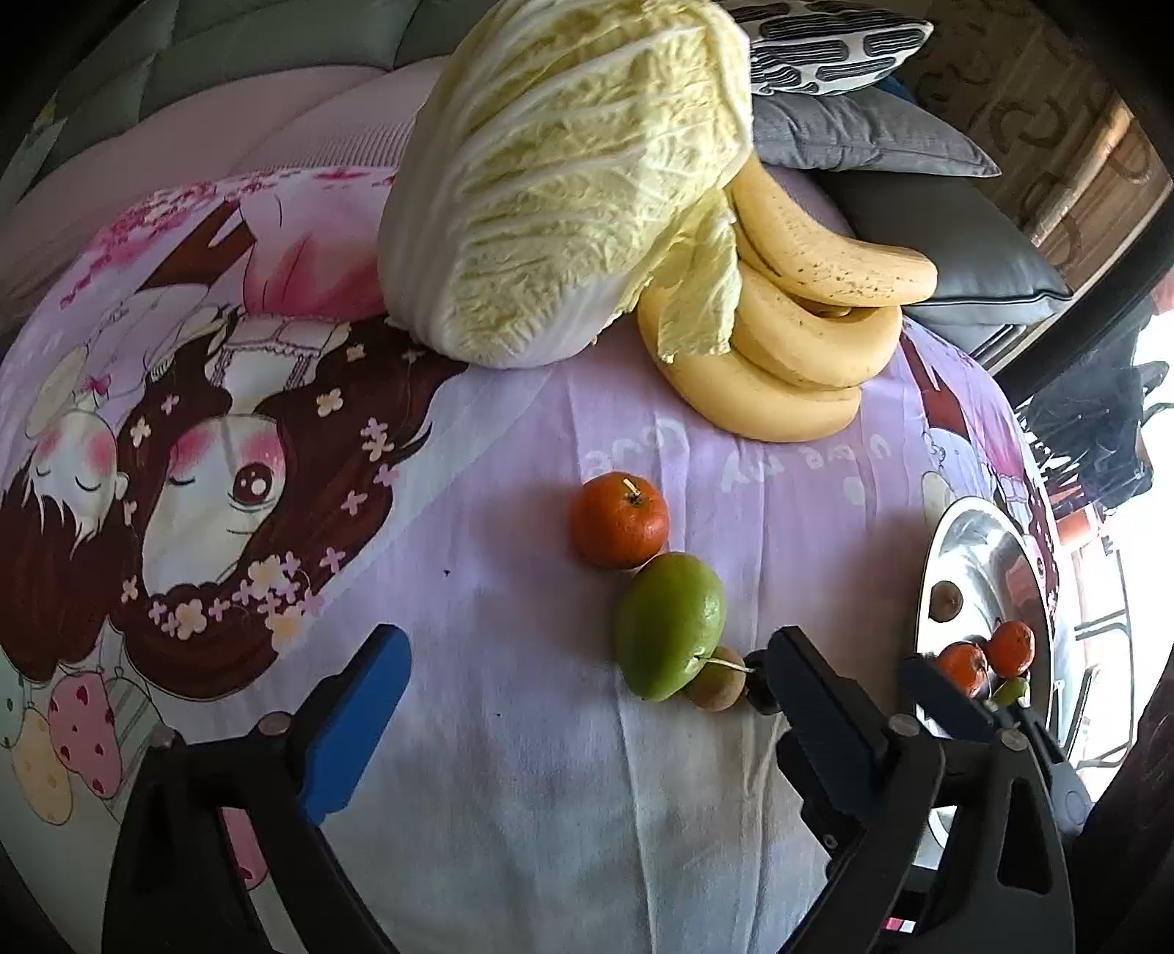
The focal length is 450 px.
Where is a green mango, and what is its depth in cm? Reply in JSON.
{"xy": [670, 626], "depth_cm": 14.4}
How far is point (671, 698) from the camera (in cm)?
16.2
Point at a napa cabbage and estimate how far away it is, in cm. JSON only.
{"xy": [566, 184], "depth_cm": 9.7}
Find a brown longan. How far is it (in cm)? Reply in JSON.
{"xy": [717, 677], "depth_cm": 15.3}
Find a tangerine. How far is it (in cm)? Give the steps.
Pixel: (621, 519)
Opposite edges: (568, 521), (669, 521)
Size in the image = 669 - 568 = 101 px
Physical size ≈ 3.8 cm
Distance = focal length × physical size / size in the image = 450 × 3.8 / 101 = 16.9 cm
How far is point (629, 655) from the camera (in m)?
0.148
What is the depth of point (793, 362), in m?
0.184
